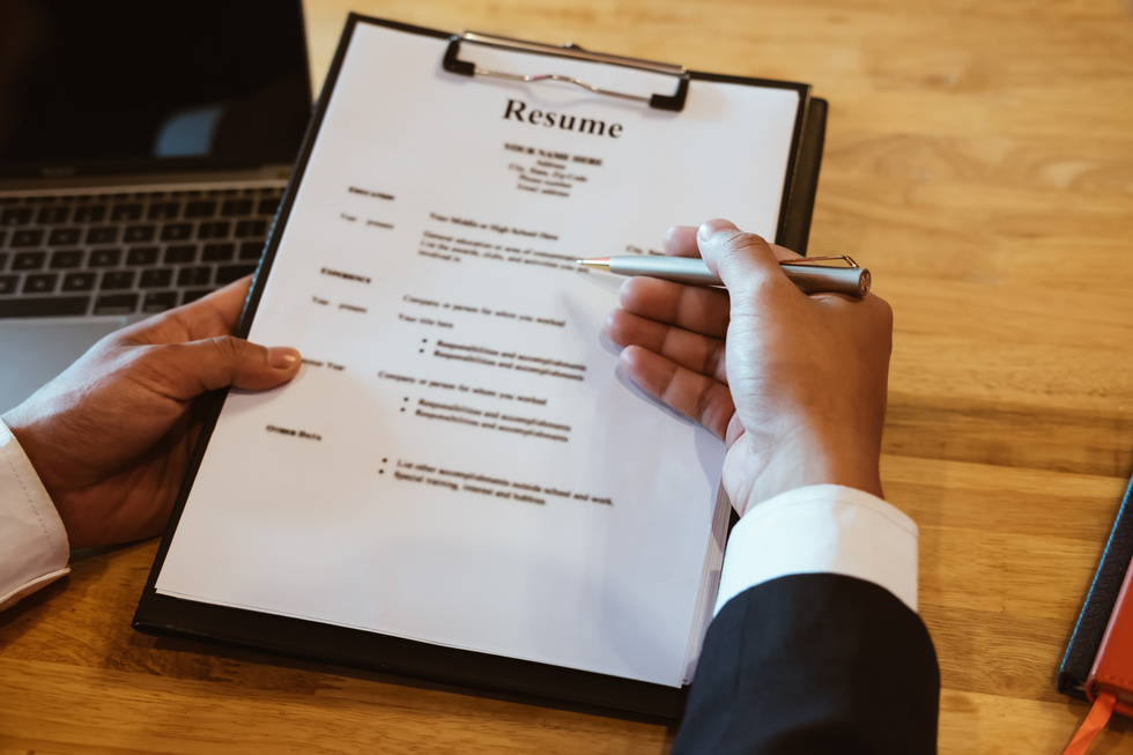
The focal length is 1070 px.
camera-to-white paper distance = 47.2 cm.
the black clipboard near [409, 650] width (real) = 23.3 cm.
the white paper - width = 21.1 cm.
